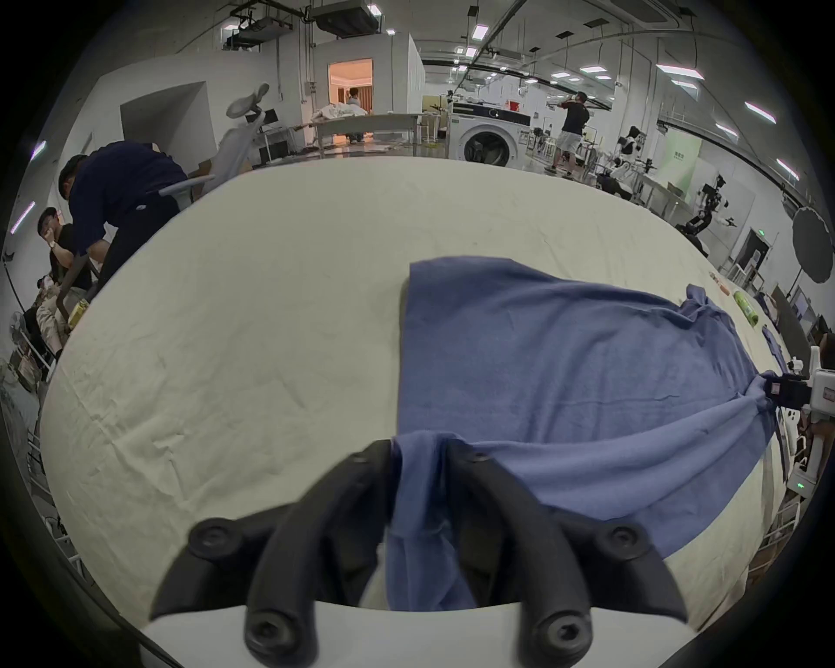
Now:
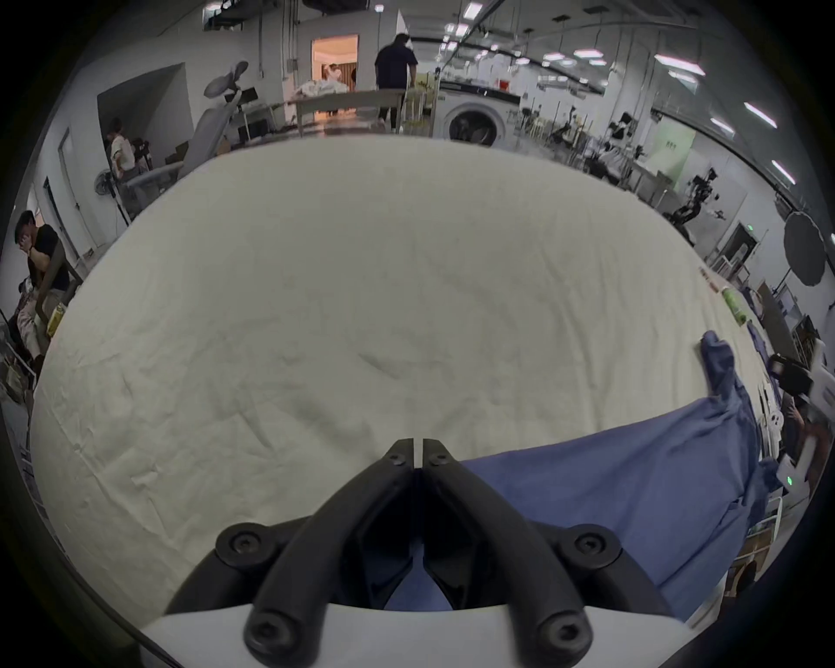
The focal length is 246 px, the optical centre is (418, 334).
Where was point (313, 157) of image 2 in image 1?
[340, 174]
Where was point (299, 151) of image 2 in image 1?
[326, 169]
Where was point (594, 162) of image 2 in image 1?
[606, 179]
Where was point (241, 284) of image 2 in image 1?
[281, 276]
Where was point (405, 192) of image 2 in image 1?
[428, 206]
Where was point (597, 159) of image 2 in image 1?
[608, 176]
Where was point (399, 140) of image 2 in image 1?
[419, 161]
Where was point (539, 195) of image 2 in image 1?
[550, 208]
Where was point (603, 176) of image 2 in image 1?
[615, 192]
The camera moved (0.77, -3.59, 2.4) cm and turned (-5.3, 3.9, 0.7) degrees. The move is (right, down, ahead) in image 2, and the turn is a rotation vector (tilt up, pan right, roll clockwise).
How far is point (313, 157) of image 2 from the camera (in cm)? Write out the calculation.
Same point in image 1: (340, 174)
Lens distortion: too large to triangulate
Estimated depth ~ 46.7 cm
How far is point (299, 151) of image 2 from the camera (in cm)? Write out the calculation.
Same point in image 1: (326, 169)
Lens distortion: too large to triangulate
Estimated depth ~ 51.2 cm
